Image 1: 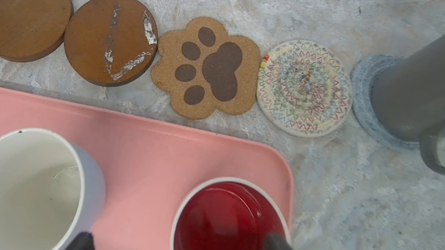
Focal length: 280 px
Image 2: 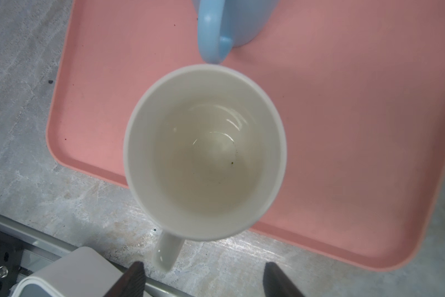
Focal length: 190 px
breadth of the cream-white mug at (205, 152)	0.081 m
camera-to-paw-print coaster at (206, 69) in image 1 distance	0.333 m
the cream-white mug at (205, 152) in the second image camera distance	0.193 m
